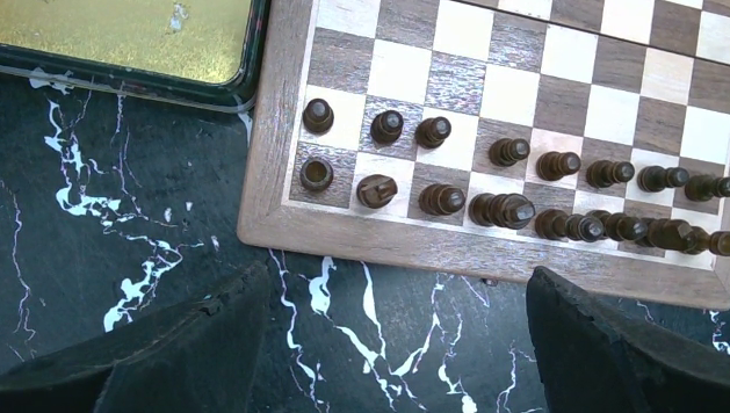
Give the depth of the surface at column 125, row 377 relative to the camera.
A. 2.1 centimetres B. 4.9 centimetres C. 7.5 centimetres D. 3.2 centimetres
C.
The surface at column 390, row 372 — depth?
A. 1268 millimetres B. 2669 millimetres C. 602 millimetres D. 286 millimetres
D.
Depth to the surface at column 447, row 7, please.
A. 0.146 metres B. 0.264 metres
B.
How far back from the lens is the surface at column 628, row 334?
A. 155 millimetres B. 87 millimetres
B.
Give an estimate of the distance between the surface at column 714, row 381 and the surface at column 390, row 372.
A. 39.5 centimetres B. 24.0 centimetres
B.
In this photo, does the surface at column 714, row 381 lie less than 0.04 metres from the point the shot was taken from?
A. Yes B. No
B.
